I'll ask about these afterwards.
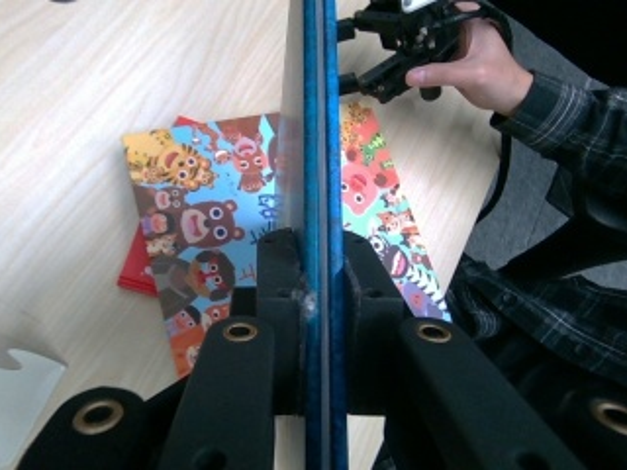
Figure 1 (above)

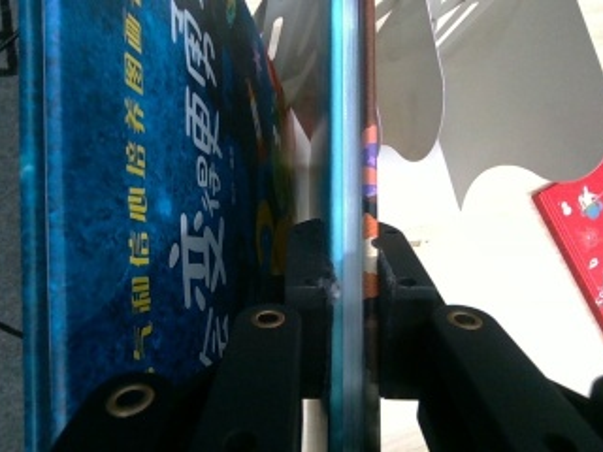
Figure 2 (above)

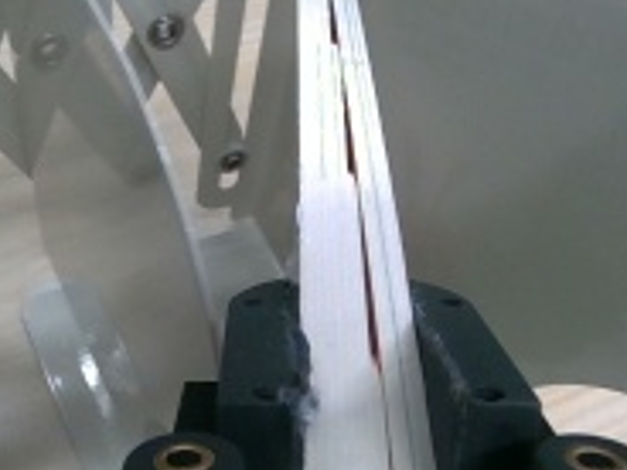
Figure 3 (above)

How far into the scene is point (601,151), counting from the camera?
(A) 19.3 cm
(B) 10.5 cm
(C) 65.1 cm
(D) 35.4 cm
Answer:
B
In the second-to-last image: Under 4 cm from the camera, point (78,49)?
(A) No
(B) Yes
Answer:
A
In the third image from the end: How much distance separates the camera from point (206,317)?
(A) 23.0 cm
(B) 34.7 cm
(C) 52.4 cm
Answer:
B
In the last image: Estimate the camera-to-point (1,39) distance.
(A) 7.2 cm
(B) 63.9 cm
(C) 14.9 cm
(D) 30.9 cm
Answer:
C
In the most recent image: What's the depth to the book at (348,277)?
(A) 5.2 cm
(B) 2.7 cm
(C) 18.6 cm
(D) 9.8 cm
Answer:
D
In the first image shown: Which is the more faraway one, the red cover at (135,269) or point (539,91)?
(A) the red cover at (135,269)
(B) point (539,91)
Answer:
B
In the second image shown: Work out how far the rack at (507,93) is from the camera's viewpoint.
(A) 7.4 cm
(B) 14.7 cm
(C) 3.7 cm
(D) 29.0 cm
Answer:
D
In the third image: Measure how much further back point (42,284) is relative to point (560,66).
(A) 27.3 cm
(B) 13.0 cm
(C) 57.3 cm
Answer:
B
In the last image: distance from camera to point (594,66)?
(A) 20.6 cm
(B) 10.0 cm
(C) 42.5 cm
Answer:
B
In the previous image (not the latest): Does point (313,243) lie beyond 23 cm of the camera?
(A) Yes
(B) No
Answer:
B
